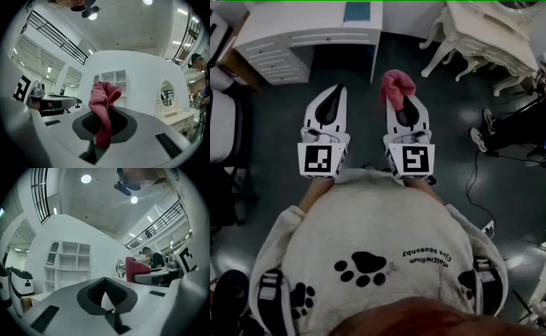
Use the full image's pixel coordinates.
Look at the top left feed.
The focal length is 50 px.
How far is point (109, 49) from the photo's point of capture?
444.8 centimetres

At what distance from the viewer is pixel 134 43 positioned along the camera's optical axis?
3.32m

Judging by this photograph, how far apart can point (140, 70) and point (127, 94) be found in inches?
31.35

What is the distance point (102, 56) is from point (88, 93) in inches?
68.55

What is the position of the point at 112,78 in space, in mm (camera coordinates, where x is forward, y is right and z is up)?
(1475, 170, 131)

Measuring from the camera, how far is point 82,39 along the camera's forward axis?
2.92m

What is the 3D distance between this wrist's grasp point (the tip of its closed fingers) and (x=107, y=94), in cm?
2.9

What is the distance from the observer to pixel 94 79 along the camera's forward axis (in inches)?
57.77

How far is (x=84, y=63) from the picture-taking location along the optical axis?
2.79 m

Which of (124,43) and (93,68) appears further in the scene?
(124,43)

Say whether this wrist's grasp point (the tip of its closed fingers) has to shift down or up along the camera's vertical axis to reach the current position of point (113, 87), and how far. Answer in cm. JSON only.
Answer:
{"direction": "up", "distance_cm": 4.3}

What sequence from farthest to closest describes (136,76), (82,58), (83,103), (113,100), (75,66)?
(82,58), (75,66), (83,103), (136,76), (113,100)

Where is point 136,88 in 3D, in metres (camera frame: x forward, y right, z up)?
(1.086, 0.722, -0.141)

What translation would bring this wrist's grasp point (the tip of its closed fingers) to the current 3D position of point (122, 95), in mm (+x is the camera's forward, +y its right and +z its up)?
(847, 332, -210)

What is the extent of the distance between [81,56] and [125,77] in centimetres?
317.7

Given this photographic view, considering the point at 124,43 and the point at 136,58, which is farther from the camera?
the point at 124,43

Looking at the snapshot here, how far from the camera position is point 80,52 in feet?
9.24

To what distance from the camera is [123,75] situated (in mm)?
1342

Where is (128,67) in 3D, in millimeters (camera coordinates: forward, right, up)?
(1372, 647, 453)

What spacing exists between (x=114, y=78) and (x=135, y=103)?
768 mm

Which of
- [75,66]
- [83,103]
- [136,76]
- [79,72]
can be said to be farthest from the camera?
[79,72]

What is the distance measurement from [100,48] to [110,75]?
423.7cm

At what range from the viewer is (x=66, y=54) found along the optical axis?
165.6 centimetres

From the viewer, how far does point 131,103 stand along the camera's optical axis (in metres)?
1.01

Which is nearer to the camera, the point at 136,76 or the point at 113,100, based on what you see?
the point at 113,100

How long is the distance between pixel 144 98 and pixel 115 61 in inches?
56.64

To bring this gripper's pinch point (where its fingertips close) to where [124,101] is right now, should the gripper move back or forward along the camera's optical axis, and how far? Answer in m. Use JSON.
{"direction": "forward", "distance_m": 1.010}
